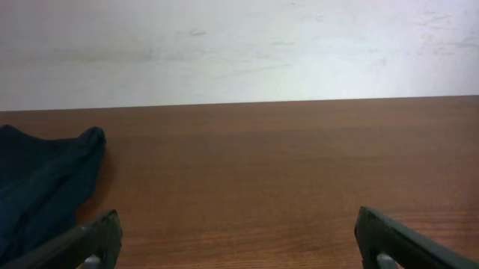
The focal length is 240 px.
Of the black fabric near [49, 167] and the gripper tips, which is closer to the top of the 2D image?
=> The black fabric near [49, 167] is nearer the top of the 2D image than the gripper tips.
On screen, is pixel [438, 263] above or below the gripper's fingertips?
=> In the picture, pixel [438, 263] is below the gripper's fingertips.
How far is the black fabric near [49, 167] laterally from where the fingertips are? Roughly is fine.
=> It's 26 cm to the left.
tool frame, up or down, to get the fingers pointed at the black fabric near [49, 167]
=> The gripper should go down.
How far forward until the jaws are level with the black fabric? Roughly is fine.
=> The black fabric is 20 cm ahead.
